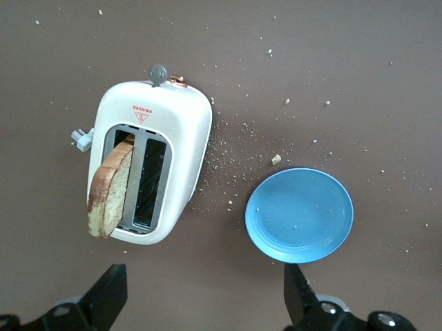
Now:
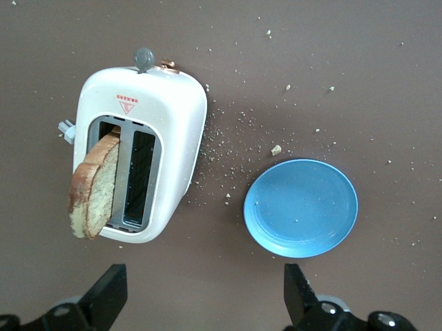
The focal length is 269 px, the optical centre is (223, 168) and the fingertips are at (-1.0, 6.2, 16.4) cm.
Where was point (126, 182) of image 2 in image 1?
[138, 186]
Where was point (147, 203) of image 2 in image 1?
[156, 205]
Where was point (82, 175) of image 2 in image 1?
[102, 177]
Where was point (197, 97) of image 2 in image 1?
[204, 109]
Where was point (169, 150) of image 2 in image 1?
[179, 157]
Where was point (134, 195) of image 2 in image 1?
[142, 200]
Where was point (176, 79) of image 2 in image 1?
[185, 92]
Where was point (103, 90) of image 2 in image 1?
[121, 102]
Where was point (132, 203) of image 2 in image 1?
[140, 207]
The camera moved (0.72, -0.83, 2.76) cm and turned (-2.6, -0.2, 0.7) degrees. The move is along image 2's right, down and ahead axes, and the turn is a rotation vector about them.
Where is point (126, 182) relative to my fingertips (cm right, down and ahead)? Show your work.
Match in image 1: (138, 186)
Lens distortion: small
With the camera's turn undone = (138, 186) rotated by (2.6, 0.2, -0.7) degrees = (139, 175)
Shift in x = 139 - 126 = 13 px
Pixels from centre = 139 - 223 = -84 px
Depth = (focal length * move right - pixels from centre * move ahead) / shift = (269 * 0.72 - (-84) * 2.76) / 13 = (193.68 - (-231.84)) / 13 = 425.52 / 13 = 32.7 cm
Right of the camera = (x - centre x) * depth / focal length = (126 - 223) * 32.7 / 269 = -11.8 cm
Down from the camera = (y - centre y) * depth / focal length = (182 - 168) * 32.7 / 269 = 1.7 cm
From the fingertips = (right, down, depth) - fingertips = (-11.8, 1.7, 32.7) - (-1.0, 6.2, 16.4) = (-10.8, -4.5, 16.3) cm
Between the fingers? no
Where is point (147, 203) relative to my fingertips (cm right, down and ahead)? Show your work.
Match in image 1: (156, 205)
Lens distortion: small
With the camera's turn undone = (156, 205) rotated by (2.6, 0.2, -0.7) degrees = (158, 193)
Shift in x = 158 - 147 = 11 px
Pixels from centre = 158 - 223 = -65 px
Depth = (focal length * move right - pixels from centre * move ahead) / shift = (269 * 0.72 - (-65) * 2.76) / 11 = (193.68 - (-179.4)) / 11 = 373.08 / 11 = 33.9 cm
Right of the camera = (x - centre x) * depth / focal length = (147 - 223) * 33.9 / 269 = -9.6 cm
Down from the camera = (y - centre y) * depth / focal length = (203 - 168) * 33.9 / 269 = 4.4 cm
From the fingertips = (right, down, depth) - fingertips = (-9.6, 4.4, 33.9) - (-1.0, 6.2, 16.4) = (-8.6, -1.8, 17.5) cm
Between the fingers? no
